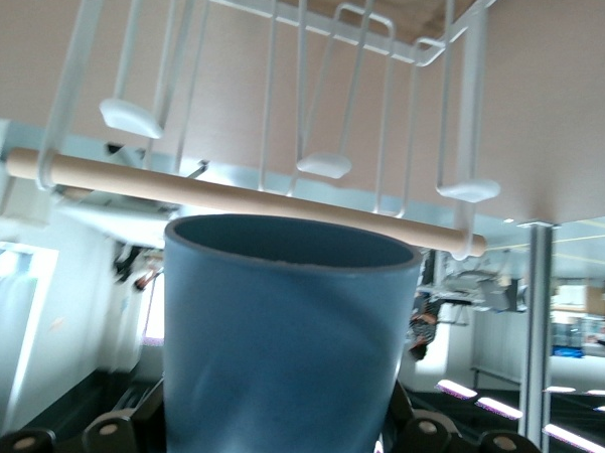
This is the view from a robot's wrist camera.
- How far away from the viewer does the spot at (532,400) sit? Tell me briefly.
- The spot at (532,400) sits about 77.1cm away.
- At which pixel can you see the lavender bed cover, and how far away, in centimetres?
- This image doesn't seem to have a lavender bed cover in it.
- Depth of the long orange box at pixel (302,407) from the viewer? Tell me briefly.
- I can't answer that: there isn't a long orange box in the photo.
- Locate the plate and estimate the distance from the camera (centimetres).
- This image doesn't seem to have a plate in it.
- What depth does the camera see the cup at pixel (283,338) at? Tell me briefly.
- It's 8.5cm away.
